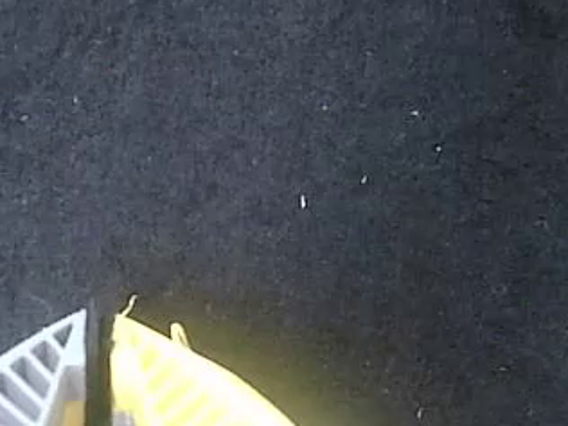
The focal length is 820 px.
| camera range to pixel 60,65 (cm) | 13.1 |
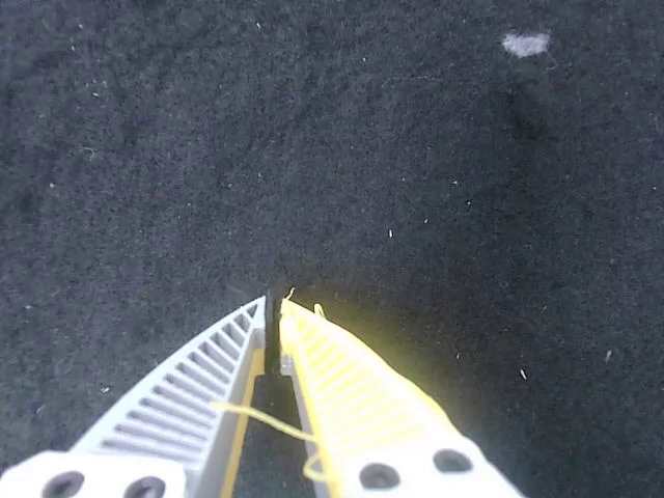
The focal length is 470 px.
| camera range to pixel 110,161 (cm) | 13.1 |
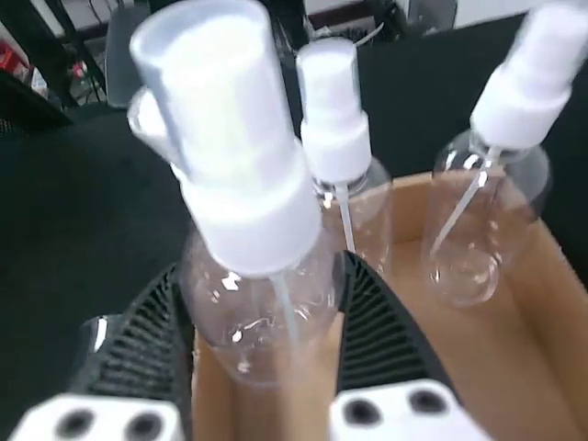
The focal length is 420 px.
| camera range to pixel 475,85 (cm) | 30.1 |
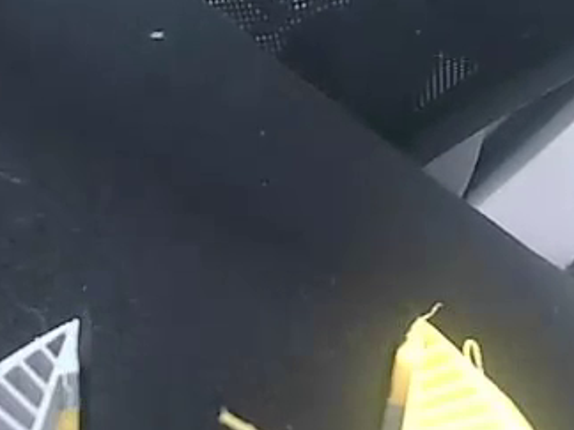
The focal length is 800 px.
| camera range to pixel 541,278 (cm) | 42.5 |
